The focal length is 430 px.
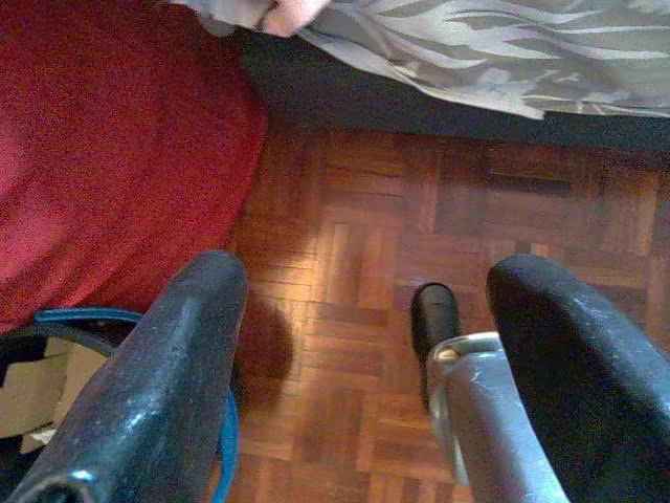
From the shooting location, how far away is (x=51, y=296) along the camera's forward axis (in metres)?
0.378

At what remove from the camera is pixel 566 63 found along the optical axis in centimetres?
37.7

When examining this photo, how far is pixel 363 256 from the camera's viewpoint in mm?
646

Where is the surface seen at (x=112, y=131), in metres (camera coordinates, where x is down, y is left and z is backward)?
(-0.102, 0.195, -0.361)

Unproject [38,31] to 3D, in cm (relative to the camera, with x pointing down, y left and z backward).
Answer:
(-15.4, 21.1, -29.4)

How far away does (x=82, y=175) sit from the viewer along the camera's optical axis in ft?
1.145

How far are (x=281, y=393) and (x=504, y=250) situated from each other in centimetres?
40.5

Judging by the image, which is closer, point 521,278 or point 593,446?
point 593,446

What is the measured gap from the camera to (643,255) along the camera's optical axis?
2.077 feet

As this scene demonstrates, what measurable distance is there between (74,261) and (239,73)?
281 millimetres

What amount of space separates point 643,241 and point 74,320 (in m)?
0.761

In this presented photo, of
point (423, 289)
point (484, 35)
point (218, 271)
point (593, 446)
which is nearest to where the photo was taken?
point (593, 446)

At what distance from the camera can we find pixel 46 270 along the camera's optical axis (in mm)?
359

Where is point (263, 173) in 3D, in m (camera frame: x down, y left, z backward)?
(-0.119, 0.116, -0.656)

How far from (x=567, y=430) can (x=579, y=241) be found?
2.134ft

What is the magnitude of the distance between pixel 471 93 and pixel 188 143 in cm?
30.9

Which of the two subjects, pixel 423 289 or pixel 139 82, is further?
pixel 423 289

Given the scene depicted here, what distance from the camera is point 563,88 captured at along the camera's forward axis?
42.1 cm

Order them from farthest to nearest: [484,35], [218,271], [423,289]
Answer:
[423,289] > [484,35] > [218,271]

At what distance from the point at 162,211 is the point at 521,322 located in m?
0.424

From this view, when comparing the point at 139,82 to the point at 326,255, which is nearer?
the point at 139,82

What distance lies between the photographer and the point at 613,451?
0.061m

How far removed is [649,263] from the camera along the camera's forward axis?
63.2 centimetres
